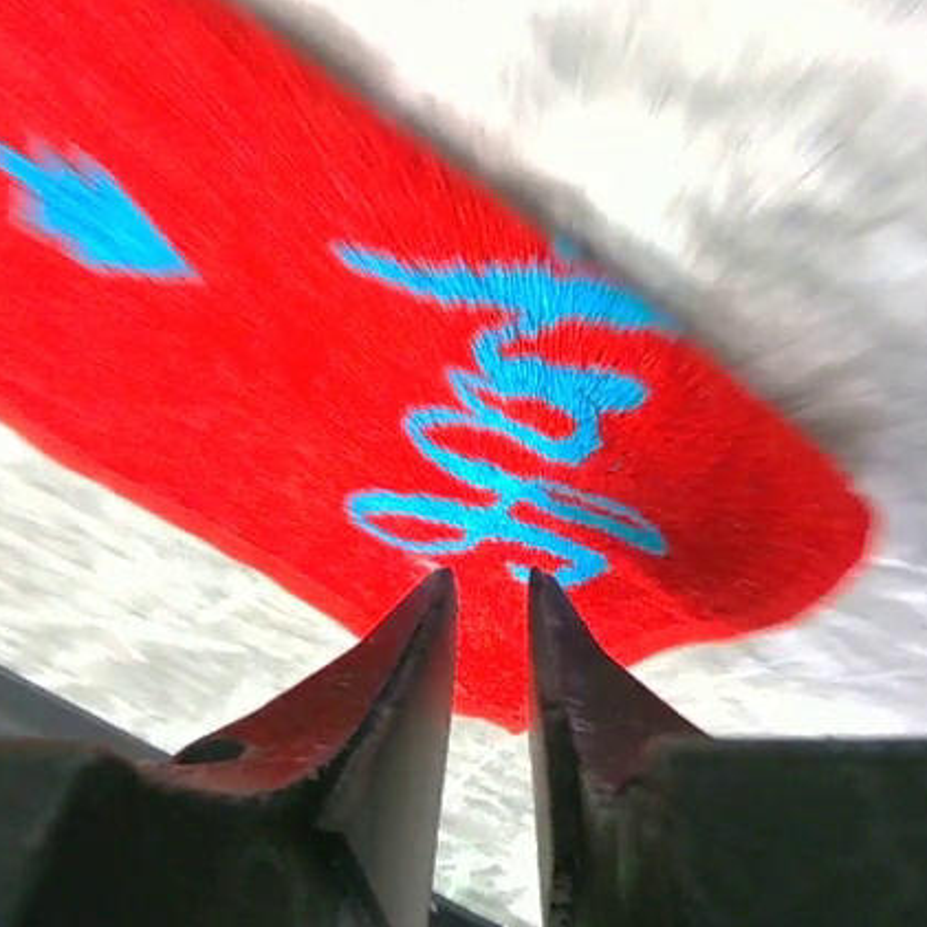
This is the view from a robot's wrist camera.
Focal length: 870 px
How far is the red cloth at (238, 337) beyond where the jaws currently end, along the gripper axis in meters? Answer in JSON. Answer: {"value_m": 0.044}
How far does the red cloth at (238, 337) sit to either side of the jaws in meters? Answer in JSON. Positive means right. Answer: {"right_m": -0.048}
